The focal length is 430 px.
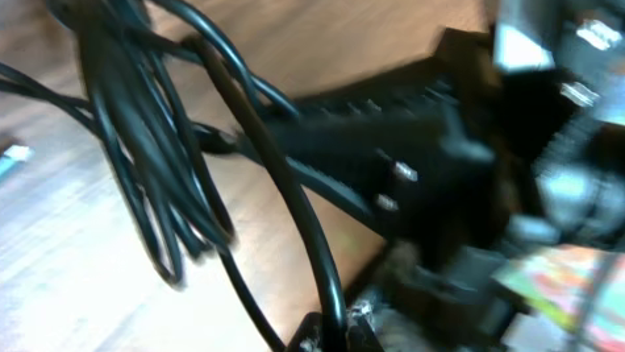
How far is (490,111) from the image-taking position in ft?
0.50

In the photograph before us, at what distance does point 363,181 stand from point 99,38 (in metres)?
0.10

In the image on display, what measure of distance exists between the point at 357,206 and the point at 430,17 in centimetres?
32.7

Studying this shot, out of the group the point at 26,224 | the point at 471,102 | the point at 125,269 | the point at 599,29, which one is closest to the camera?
the point at 599,29

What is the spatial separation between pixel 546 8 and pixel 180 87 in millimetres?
222

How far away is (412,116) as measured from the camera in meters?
0.15

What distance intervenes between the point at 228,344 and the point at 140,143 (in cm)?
30.6

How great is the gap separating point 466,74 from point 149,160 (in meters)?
0.12

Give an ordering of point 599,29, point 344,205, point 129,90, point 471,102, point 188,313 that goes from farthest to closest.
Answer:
point 188,313 > point 344,205 > point 471,102 > point 129,90 > point 599,29

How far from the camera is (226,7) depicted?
0.925 feet

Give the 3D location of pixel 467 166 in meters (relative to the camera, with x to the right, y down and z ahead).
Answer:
(0.054, -0.003, 0.146)

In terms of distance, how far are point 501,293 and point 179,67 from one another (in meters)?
0.34

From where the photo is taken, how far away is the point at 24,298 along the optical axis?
0.26 meters

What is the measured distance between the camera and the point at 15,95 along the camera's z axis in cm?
22.2

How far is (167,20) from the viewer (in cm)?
25.9

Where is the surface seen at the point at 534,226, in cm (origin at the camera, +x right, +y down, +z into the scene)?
(7.1, 1.6, 13.1)

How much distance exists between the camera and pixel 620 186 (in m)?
0.16

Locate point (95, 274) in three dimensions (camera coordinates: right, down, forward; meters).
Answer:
(-0.137, 0.063, 0.279)

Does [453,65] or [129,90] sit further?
[453,65]

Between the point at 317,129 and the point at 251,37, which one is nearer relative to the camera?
the point at 317,129

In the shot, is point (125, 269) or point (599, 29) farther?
point (125, 269)

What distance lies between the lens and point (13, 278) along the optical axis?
248 millimetres

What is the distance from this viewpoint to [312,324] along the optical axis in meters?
0.08
